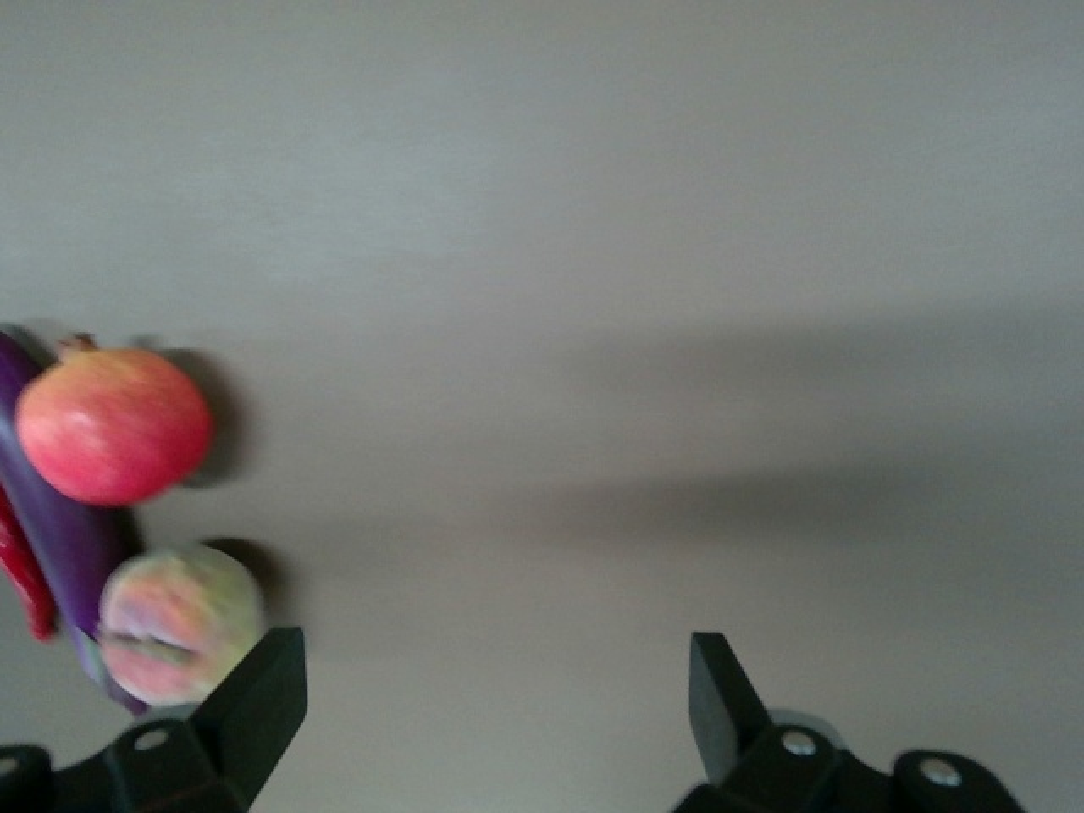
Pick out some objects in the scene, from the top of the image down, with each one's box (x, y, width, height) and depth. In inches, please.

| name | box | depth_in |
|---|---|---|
| purple eggplant | [0, 327, 146, 388] | 13.8 |
| red pomegranate | [15, 335, 198, 171] | 11.6 |
| red chili pepper | [0, 488, 58, 152] | 14.8 |
| peach | [98, 545, 168, 161] | 12.7 |

